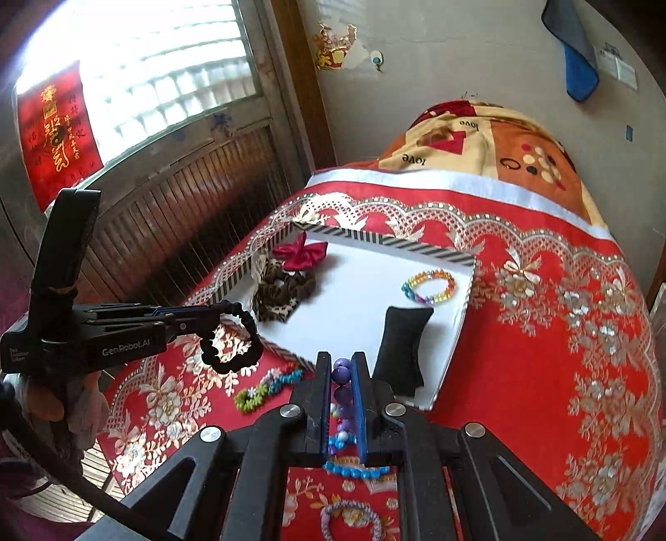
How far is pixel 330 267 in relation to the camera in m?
0.41

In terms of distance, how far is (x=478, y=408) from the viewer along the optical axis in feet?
0.70

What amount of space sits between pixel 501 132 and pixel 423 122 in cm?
21.7

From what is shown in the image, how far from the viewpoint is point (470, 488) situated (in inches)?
1.84

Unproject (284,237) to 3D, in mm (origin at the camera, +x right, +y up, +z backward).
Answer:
(-94, 106, -456)

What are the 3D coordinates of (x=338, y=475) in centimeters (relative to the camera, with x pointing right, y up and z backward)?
(0.3, -17.0, -19.9)

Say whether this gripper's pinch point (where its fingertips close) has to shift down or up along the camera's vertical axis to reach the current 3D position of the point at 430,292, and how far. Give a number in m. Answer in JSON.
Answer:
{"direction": "up", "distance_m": 0.040}

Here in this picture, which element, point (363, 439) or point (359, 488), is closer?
point (363, 439)

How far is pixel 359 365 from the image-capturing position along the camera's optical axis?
11.0 cm

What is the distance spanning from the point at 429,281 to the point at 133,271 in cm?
56.9

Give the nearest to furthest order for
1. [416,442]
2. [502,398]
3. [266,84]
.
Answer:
[416,442] < [502,398] < [266,84]

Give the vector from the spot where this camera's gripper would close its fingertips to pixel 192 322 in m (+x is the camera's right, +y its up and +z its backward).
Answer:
(-0.113, 0.015, -0.049)

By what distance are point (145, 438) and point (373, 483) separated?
1.001 ft

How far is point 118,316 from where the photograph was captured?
0.15 meters

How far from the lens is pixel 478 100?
475 millimetres

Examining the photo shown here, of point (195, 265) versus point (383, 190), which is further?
point (195, 265)

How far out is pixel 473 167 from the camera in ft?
1.35

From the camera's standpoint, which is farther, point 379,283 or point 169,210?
point 169,210

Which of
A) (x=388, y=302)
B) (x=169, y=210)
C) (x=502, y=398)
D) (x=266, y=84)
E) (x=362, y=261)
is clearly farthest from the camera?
(x=266, y=84)

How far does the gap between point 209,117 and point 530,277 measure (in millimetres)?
732

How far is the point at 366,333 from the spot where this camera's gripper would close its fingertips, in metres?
0.18

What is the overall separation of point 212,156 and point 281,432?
648 millimetres

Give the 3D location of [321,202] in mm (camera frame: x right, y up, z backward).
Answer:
(-28, 197, -525)

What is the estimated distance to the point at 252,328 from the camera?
0.20 m

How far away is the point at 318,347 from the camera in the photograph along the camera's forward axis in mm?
306

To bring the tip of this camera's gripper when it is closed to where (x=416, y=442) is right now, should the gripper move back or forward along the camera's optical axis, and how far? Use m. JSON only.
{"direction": "back", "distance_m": 0.067}

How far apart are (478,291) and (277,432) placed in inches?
13.16
